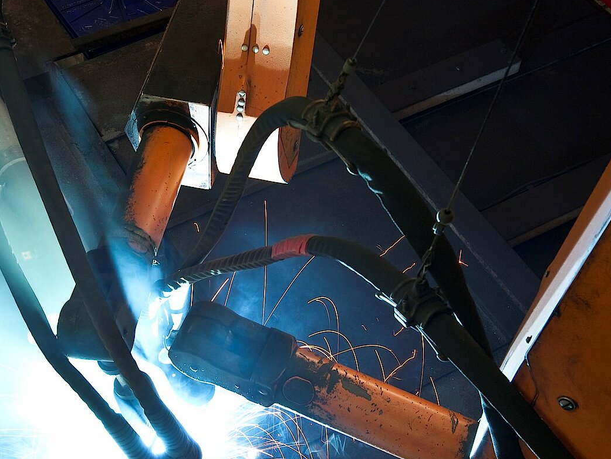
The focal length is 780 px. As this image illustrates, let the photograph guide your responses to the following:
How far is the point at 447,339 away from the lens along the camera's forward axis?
3.44ft

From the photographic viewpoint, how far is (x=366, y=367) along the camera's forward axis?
2779 mm

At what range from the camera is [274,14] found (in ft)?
6.78

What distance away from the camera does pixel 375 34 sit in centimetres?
403

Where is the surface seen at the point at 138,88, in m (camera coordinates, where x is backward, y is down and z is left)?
(-3.52, -0.64, 0.76)

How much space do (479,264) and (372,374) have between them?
2.13ft

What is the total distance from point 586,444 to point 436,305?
0.34 metres

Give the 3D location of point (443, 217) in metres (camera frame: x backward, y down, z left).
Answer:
(-1.07, -0.02, -0.19)

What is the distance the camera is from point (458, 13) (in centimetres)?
417

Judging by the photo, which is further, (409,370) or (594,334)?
(409,370)

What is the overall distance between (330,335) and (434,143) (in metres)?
1.20

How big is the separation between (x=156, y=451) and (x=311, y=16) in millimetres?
1327

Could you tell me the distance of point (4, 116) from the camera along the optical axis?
97.6 inches

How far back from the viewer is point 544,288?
125 centimetres

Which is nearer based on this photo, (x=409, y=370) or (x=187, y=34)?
(x=187, y=34)

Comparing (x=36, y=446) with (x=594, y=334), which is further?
(x=36, y=446)

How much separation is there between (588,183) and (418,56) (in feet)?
3.43

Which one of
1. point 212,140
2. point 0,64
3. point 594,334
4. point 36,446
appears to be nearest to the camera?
point 594,334

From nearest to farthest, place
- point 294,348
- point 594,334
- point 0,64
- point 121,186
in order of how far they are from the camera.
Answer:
point 594,334 → point 0,64 → point 294,348 → point 121,186

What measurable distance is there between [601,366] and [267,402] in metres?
0.72

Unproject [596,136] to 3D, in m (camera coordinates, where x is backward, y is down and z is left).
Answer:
(-3.67, -0.42, -1.32)

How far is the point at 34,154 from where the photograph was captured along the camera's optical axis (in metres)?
1.23

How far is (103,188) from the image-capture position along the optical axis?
3.19 metres
